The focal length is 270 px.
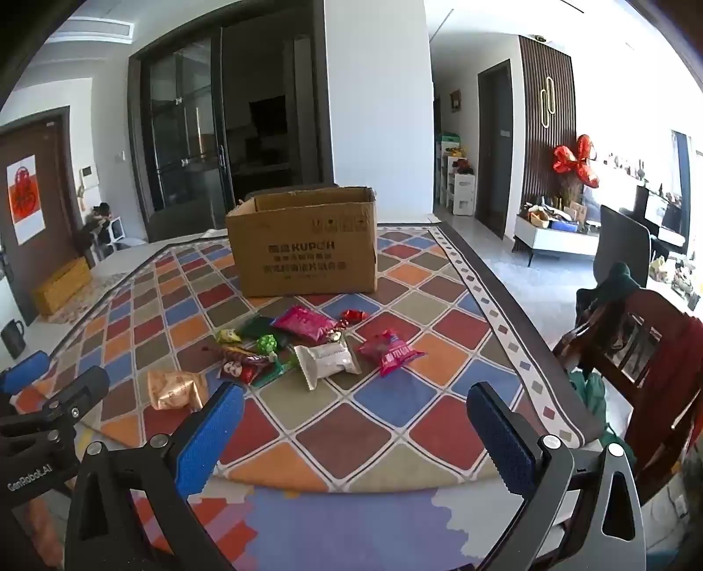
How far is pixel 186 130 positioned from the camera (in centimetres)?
136.0

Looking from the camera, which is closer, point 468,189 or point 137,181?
point 137,181

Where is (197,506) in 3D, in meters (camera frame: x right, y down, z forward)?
(-0.139, 0.180, 0.157)

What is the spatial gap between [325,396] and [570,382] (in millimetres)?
297

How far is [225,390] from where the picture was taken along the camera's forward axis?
0.10m

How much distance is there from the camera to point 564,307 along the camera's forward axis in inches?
62.02

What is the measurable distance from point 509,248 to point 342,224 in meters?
2.71

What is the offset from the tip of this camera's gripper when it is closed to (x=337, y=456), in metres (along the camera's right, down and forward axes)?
(-0.017, 0.098, 0.081)

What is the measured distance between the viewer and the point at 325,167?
1436 millimetres

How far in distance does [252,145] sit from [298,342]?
3836 millimetres

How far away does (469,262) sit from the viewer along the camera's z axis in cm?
52.8

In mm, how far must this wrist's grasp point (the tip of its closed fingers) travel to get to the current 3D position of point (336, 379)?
174

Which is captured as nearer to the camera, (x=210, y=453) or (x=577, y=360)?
(x=210, y=453)

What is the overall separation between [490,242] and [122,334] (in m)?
3.04

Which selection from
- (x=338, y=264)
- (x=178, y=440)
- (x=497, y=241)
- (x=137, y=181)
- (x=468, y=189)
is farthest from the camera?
(x=468, y=189)

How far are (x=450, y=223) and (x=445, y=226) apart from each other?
2761 mm

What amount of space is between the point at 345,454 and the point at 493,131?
12.563 feet

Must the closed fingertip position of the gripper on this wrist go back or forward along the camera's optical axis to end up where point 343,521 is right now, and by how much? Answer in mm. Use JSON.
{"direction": "forward", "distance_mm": 32}

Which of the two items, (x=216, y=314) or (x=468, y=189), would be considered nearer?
(x=216, y=314)

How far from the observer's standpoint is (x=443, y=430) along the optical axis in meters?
0.22

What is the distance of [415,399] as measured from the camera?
26.2 cm

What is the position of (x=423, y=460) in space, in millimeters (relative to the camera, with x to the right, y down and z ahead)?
(58, 136, 200)

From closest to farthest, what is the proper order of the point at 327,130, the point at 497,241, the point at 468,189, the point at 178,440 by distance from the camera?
the point at 178,440 < the point at 327,130 < the point at 497,241 < the point at 468,189

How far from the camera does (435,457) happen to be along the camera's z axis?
0.661 ft

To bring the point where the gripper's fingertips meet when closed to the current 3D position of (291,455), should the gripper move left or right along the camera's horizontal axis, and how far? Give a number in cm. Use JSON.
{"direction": "left", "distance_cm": 5.8}

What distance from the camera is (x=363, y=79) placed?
114.0 cm

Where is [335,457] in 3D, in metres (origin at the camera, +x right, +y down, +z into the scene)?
(-0.017, 0.136, 0.210)
